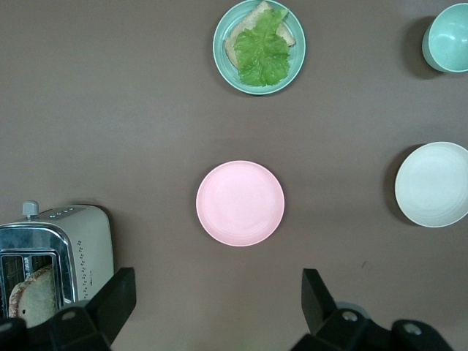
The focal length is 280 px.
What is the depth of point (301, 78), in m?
0.63
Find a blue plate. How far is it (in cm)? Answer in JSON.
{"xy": [221, 36], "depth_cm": 60.6}
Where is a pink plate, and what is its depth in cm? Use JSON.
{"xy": [239, 197], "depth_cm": 65.7}
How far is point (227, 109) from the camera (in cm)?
63.8
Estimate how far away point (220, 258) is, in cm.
67.7
